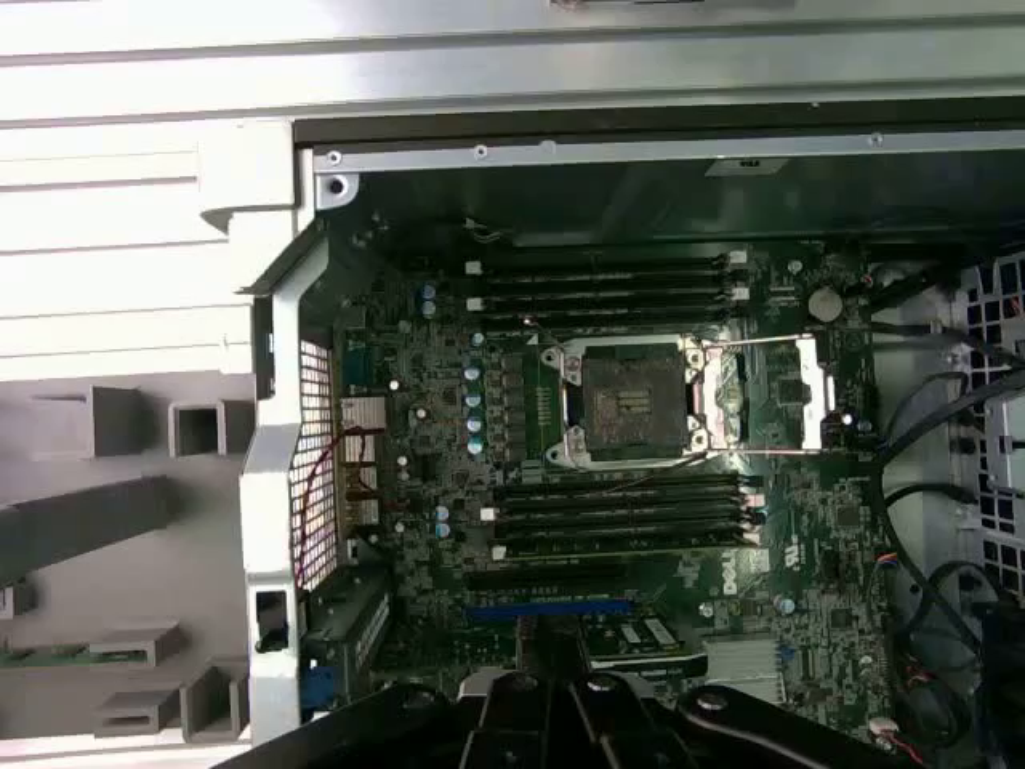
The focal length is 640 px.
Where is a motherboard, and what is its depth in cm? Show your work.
Pixel: (620, 439)
Edge pixels: (338, 456), (862, 491)
Size in the image = sqrt((862 - 338)**2 + (491 - 456)**2) = 525 px
Actual size ~ 29.9 cm
Depth = focal length * actual size / size in the image = 640 * 29.9 / 525 = 36.4 cm
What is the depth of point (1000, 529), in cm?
36.1
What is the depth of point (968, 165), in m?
0.241
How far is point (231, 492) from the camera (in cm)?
37.2
